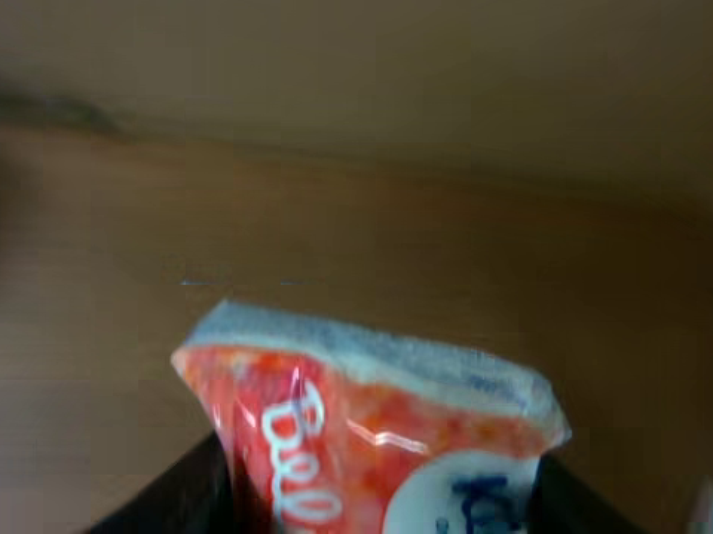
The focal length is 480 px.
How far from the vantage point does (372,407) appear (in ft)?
0.281

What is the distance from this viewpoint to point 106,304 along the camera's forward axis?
32.4 centimetres

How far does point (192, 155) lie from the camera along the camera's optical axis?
0.381 metres

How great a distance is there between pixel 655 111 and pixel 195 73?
355 mm

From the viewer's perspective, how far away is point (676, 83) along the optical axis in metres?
0.352

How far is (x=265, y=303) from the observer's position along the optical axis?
35.8cm

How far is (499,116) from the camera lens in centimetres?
37.5

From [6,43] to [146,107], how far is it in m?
0.084

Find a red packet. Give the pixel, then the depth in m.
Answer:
(363, 416), 0.085 m

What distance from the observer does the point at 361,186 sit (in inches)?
16.51

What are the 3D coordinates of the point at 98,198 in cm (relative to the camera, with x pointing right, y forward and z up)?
(-18.3, 34.7, 4.9)

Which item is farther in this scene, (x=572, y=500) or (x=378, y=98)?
(x=378, y=98)

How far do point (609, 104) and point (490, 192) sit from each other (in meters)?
0.128

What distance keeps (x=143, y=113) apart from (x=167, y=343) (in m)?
0.167

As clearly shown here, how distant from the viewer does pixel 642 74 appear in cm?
34.1

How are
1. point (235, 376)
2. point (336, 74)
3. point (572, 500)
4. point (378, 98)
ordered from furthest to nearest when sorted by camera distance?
1. point (378, 98)
2. point (336, 74)
3. point (235, 376)
4. point (572, 500)

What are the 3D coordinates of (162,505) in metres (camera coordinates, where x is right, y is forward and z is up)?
(-0.025, 0.062, -0.030)
